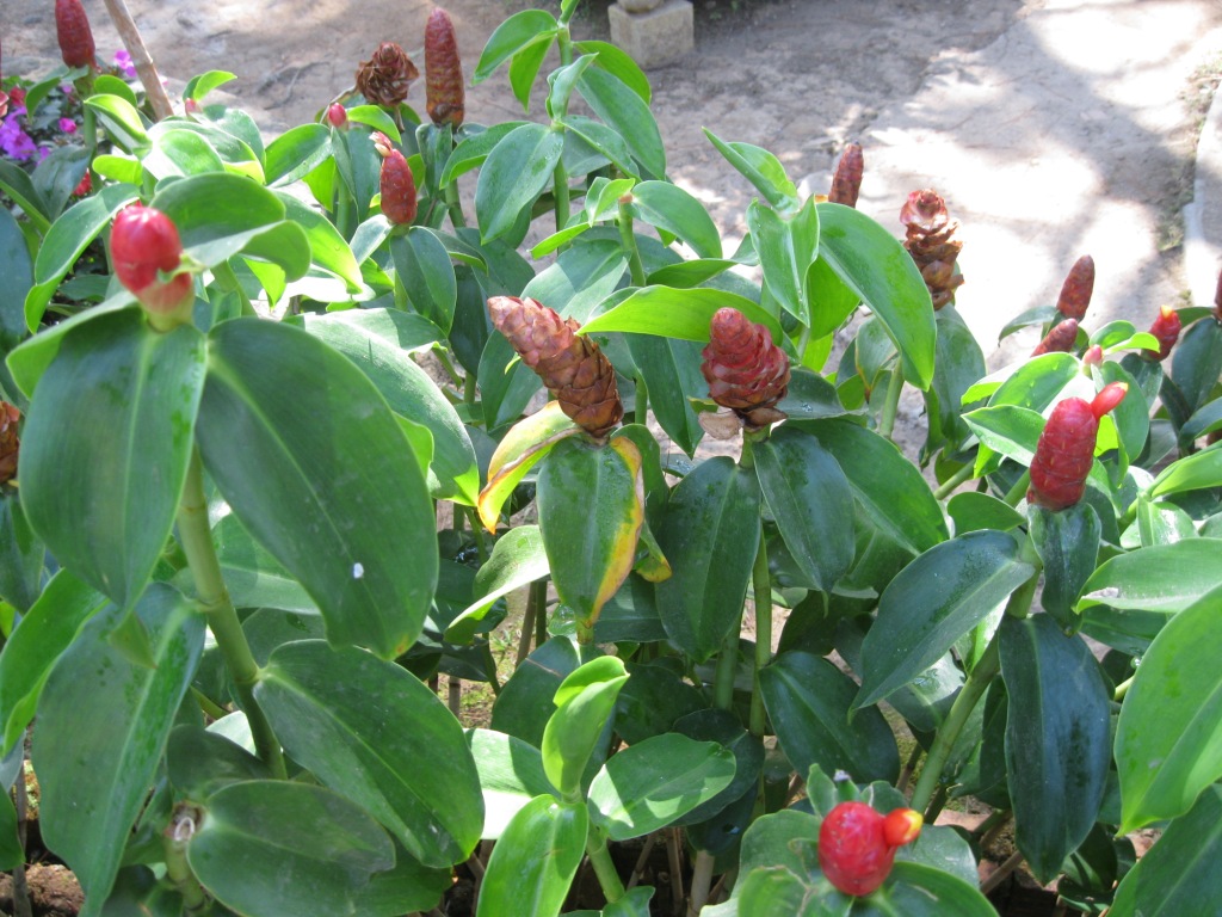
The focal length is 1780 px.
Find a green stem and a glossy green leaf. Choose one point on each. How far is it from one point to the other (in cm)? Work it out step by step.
Green stem: pixel (223, 610), depth: about 90.2 cm
Glossy green leaf: pixel (321, 480), depth: about 81.0 cm
Difference in the image plane: about 9.3 cm
Depth difference = 90.2 - 81.0 = 9.2 cm
Distance = sqrt(difference in the image plane^2 + depth difference^2) = sqrt(9.3^2 + 9.2^2) = 13.1 cm
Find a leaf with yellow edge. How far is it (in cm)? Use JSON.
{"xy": [520, 457], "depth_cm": 100.5}
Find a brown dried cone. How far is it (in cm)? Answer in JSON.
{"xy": [561, 361], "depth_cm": 95.7}
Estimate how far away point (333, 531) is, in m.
0.814
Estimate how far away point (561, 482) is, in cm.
98.9
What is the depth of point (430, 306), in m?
1.223
